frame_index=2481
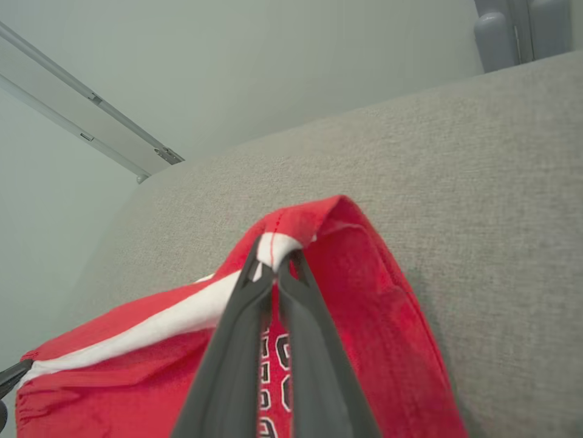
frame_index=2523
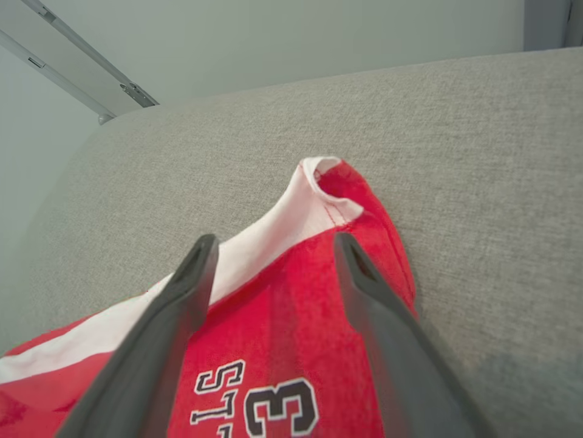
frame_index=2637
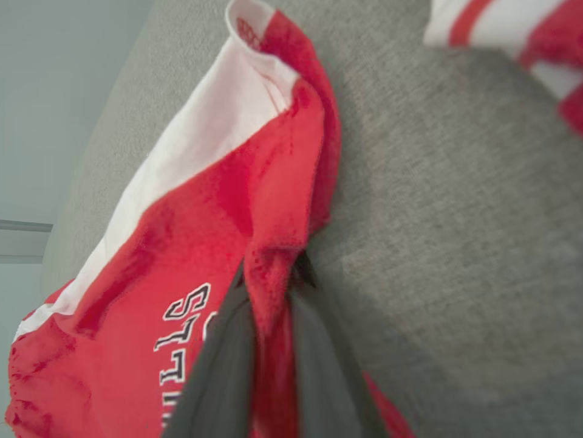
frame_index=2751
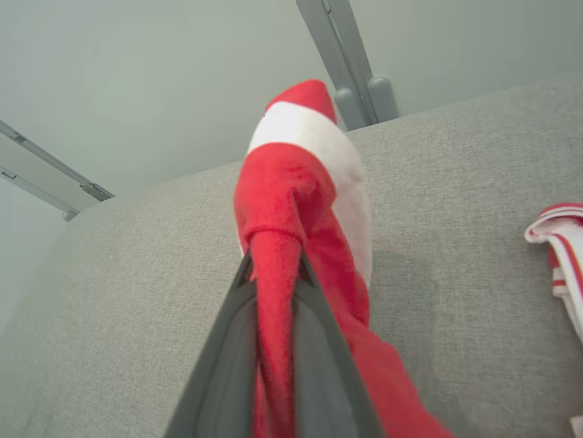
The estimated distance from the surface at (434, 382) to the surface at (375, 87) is 510 millimeters.
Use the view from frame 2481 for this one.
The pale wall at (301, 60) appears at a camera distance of 534 millimeters.
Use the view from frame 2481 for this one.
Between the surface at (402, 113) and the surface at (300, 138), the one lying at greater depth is the surface at (300, 138).
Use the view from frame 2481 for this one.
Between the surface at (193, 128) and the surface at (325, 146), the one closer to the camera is the surface at (325, 146).
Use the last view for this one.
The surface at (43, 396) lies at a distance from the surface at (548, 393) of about 428 millimeters.
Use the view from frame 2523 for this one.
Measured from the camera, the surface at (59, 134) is 736 millimeters away.
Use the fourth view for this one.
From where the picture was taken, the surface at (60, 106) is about 693 millimeters away.
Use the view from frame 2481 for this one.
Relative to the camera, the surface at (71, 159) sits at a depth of 815 millimeters.
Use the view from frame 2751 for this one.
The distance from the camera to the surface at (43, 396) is 291 millimeters.
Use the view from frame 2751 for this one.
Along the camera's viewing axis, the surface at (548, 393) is 140 millimeters out.
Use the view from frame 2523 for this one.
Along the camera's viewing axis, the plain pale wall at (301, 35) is 478 millimeters out.
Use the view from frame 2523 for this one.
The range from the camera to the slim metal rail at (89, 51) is 704 millimeters.
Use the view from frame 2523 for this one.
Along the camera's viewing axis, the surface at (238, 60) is 568 millimeters out.
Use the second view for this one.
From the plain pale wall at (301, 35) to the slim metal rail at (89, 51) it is 596 millimeters.
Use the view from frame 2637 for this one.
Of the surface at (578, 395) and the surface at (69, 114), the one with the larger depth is the surface at (69, 114).
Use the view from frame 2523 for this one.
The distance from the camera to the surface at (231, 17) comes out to 488 millimeters.
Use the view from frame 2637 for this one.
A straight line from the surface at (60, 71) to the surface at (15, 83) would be 94 millimeters long.
